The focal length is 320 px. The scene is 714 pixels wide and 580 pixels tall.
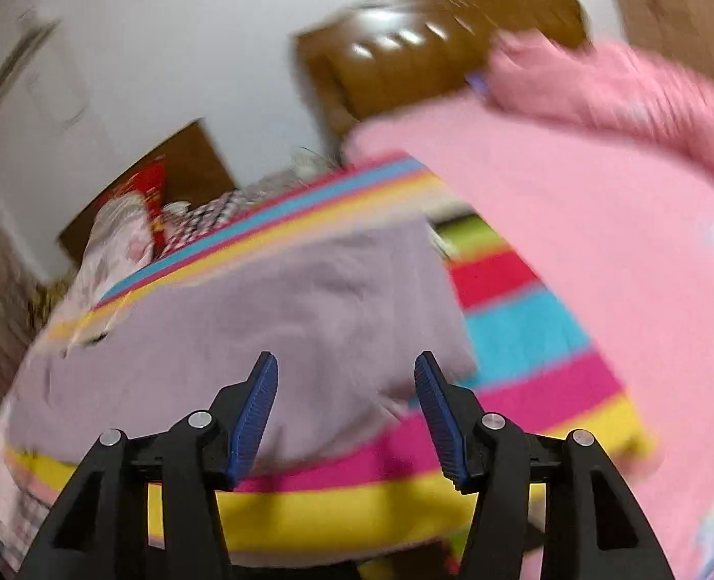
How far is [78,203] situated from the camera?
1419 millimetres

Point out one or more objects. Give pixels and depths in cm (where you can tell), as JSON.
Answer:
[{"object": "bunched pink quilt", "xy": [626, 85]}, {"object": "wooden headboard", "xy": [421, 60], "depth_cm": 108.6}, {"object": "pants", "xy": [303, 311], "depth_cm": 25.7}, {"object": "pink sheet", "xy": [600, 260]}, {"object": "striped blanket", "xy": [523, 383], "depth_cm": 16.4}]

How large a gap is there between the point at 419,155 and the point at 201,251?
1.798 feet

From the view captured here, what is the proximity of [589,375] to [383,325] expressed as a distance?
0.142 meters

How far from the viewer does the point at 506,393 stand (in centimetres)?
16.4

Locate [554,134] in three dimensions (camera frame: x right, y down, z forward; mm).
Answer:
(472, -362, 580)

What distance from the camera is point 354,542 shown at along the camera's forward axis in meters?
0.125

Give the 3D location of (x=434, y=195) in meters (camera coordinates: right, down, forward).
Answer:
(0.097, -0.116, 0.374)

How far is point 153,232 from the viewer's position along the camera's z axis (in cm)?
123.9

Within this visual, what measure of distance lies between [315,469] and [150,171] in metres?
1.727

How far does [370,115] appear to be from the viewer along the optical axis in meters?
1.235

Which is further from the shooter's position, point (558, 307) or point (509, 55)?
point (509, 55)

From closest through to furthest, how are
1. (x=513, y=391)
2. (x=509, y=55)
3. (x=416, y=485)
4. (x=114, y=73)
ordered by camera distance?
1. (x=416, y=485)
2. (x=513, y=391)
3. (x=509, y=55)
4. (x=114, y=73)

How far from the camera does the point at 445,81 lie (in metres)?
1.140

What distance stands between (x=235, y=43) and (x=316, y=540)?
172.2cm

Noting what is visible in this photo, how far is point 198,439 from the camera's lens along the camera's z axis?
0.066 meters

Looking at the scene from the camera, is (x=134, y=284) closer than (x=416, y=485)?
No

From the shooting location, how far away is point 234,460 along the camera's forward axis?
6.5 cm
